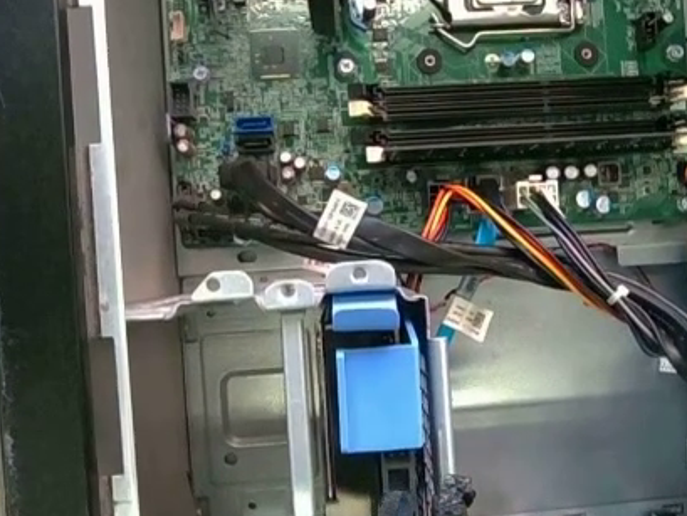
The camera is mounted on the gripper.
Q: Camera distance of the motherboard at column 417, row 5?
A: ~308 millimetres
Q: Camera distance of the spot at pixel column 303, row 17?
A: ~307 millimetres
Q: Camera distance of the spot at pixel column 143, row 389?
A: ~247 millimetres
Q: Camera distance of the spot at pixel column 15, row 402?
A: ~148 millimetres
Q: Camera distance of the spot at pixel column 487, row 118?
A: ~302 millimetres
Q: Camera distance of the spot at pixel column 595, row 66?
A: ~308 millimetres
